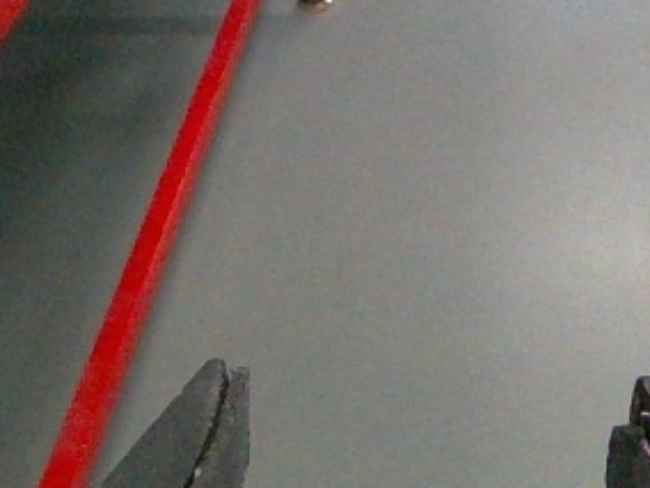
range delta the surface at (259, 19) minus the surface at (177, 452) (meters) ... 1.84
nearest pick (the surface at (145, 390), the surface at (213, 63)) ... surface at (145, 390)
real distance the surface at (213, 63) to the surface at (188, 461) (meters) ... 1.57
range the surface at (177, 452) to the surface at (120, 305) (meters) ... 1.21
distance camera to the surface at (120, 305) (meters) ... 1.27
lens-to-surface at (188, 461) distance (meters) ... 0.08
